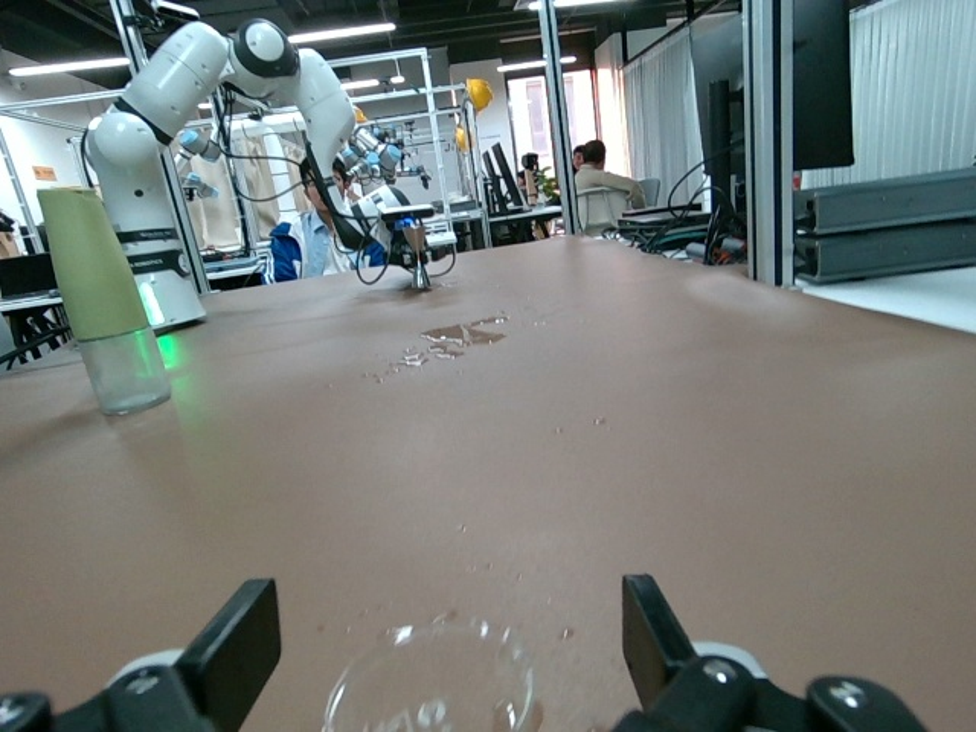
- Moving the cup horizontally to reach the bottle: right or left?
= left
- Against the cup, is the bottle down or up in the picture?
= up
